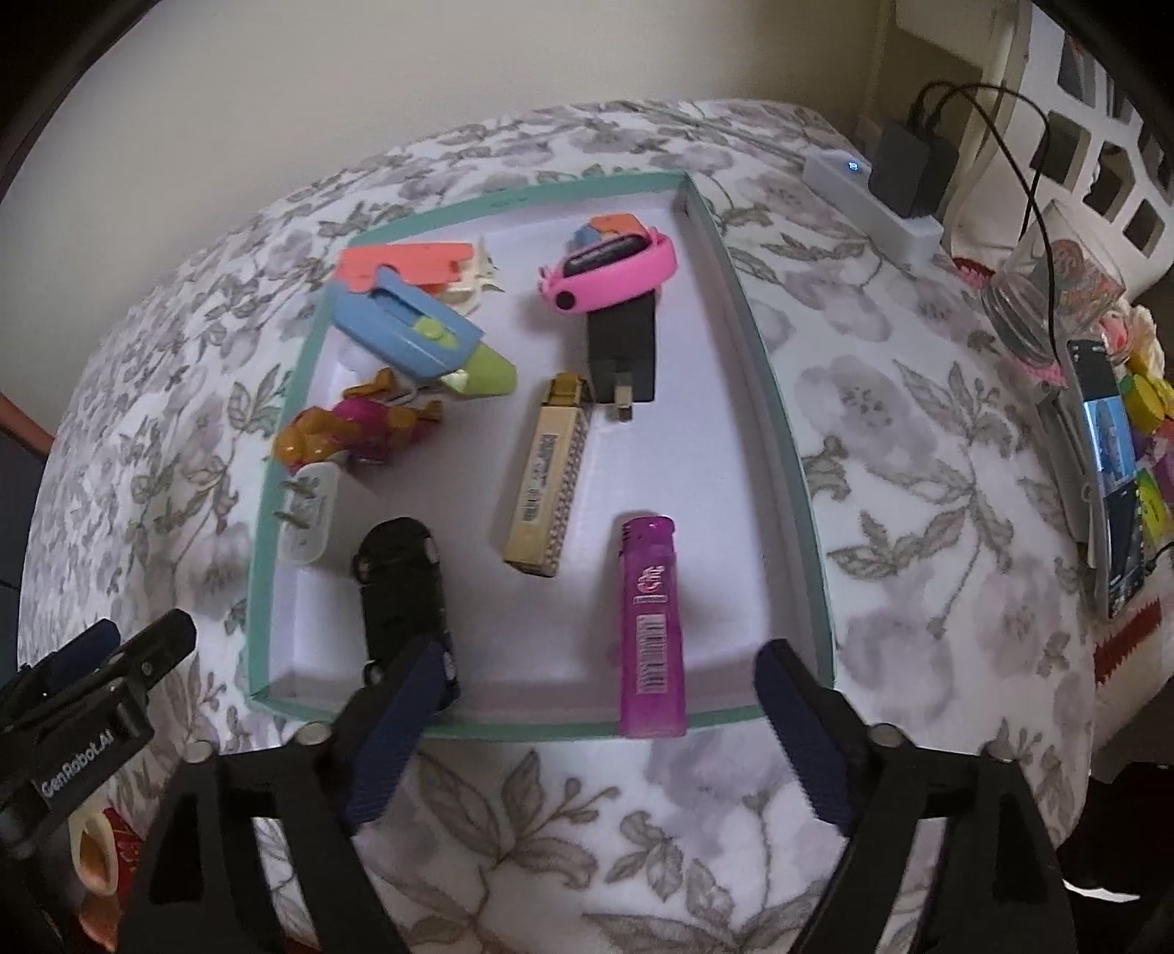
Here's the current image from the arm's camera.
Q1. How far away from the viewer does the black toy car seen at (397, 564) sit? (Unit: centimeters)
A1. Close to 15.8 cm.

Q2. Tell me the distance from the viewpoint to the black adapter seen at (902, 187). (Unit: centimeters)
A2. Around 18.2 cm.

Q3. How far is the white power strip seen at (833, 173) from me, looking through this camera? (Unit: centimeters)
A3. 22.7 cm.

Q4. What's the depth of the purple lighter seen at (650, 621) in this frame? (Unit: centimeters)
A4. I'd estimate 14.0 cm.

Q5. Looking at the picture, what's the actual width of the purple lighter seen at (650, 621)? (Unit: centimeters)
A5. Around 1.9 cm across.

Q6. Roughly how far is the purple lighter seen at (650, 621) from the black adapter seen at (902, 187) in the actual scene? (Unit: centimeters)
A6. Estimated: 31.1 cm.

